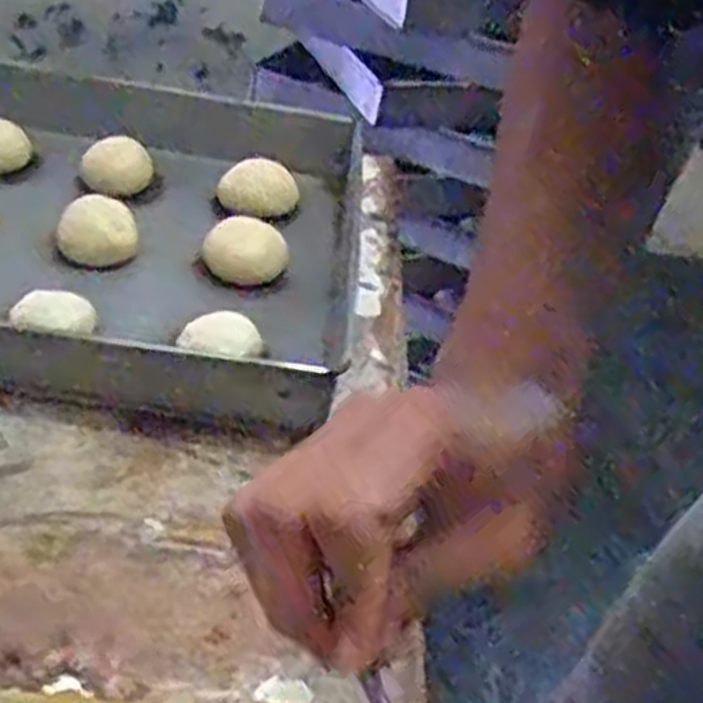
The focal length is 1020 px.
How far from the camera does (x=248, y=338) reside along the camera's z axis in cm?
69.6

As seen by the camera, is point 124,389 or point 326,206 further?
point 326,206

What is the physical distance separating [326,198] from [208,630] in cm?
47.3

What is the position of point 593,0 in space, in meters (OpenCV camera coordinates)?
(0.269, -0.391, 1.139)

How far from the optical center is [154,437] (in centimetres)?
64.7

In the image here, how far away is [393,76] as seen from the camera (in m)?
1.158

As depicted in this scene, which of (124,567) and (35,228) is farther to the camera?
(35,228)

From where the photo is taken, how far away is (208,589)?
56.2 cm

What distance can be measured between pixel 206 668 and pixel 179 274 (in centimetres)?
35.8

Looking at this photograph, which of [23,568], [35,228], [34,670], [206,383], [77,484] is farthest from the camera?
[35,228]

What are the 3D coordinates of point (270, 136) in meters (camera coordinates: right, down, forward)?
(-0.077, -0.204, 0.959)

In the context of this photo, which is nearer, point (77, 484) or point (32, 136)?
point (77, 484)

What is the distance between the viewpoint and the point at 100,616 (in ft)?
1.752

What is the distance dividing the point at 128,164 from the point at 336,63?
382 millimetres

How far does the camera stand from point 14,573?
54.8 cm

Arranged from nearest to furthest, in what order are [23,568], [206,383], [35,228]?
1. [23,568]
2. [206,383]
3. [35,228]

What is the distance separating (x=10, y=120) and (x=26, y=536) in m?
0.472

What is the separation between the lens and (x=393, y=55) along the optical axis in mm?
1156

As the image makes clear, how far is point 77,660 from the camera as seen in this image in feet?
1.664

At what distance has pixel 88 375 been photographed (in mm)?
665

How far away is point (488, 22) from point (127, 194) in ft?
1.578

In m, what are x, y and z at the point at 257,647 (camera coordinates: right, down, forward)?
(-0.049, 0.151, 0.534)

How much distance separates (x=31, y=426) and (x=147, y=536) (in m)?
0.117
